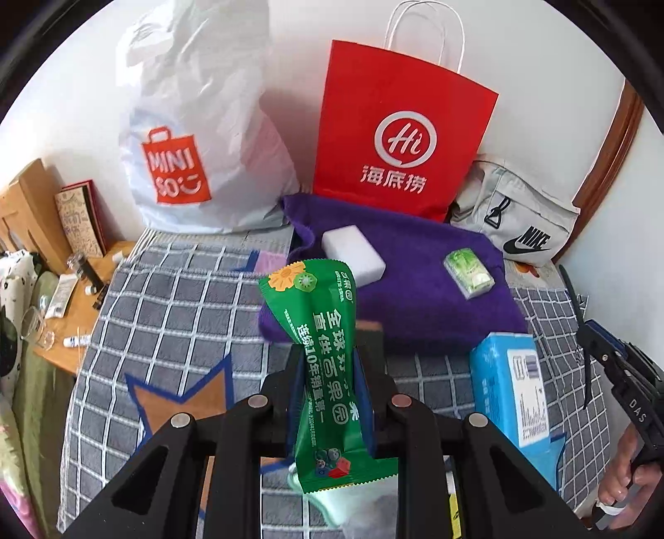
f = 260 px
- distance the red paper bag seen at [399, 133] to the white plastic bag seen at [199, 137]: 23.8 cm.
- distance camera to the white plastic bag seen at [199, 137]: 19.5 cm.
- more remote of point [363, 388] and the green snack packet seen at [322, 357]: The green snack packet seen at [322, 357].
- the blue tissue pack seen at [511, 394] depth (from camera): 20.2 cm.
- sensor-to-white sponge block seen at [355, 253] distance: 31.2 cm.
- point [494, 405] z distance from camera: 21.2 cm.
- depth of the green tissue pack seen at [469, 274]: 33.8 cm.
- distance from camera to point [263, 254]: 33.5 cm.
